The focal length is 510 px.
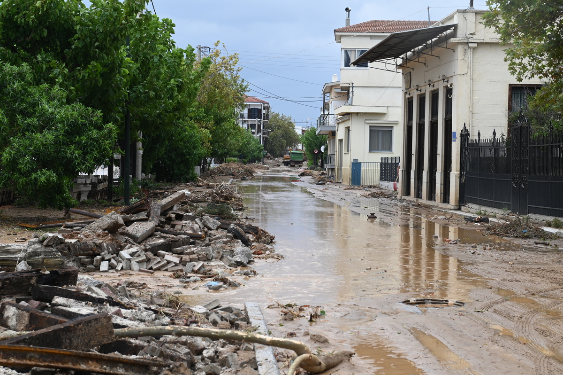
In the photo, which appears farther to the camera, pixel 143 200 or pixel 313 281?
pixel 143 200

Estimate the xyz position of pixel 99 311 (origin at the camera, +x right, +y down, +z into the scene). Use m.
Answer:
(-1.67, 1.14, 4.69)

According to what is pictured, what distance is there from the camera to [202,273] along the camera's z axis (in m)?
8.06

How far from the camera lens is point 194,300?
6.46 meters

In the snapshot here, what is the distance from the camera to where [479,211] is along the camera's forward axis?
56.5ft

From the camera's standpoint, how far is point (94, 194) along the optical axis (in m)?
16.4

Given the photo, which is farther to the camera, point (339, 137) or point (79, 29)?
point (339, 137)

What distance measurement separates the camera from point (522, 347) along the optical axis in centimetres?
485

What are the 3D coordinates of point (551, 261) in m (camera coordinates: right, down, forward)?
(4.92, 1.36, 9.35)

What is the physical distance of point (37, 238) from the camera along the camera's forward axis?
23.9 ft

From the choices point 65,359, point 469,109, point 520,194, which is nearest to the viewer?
point 65,359

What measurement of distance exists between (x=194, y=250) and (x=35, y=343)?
221 inches

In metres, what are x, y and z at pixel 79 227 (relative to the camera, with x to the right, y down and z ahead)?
(-3.73, 0.73, 9.45)

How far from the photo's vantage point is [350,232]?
13.2m

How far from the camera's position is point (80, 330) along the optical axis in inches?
148

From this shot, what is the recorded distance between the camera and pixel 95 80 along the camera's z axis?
41.9ft

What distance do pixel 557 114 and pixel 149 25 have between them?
574 inches

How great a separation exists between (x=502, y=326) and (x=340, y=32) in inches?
1441

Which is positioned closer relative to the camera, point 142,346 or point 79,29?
point 142,346

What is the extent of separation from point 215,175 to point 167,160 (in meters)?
16.9

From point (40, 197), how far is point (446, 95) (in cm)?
1612

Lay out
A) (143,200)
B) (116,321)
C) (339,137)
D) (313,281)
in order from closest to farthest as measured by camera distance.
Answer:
1. (116,321)
2. (313,281)
3. (143,200)
4. (339,137)

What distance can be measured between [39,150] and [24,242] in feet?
9.44
